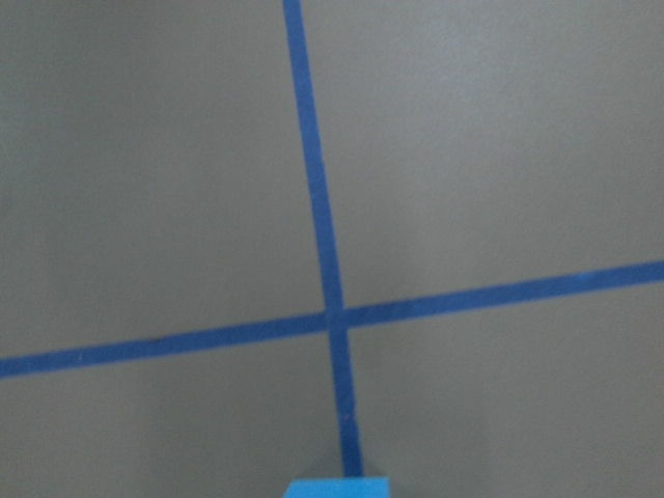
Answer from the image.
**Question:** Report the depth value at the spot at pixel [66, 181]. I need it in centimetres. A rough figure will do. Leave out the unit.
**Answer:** 27

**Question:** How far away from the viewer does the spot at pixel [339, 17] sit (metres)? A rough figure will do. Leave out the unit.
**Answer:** 0.27

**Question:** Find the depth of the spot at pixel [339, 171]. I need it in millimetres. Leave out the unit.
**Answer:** 256

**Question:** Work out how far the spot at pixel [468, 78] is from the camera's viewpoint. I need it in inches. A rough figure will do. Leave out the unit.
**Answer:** 10

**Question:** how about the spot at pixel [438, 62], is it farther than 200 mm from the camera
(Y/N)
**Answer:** Y

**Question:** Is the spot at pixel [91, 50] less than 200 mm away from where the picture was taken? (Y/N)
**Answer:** N

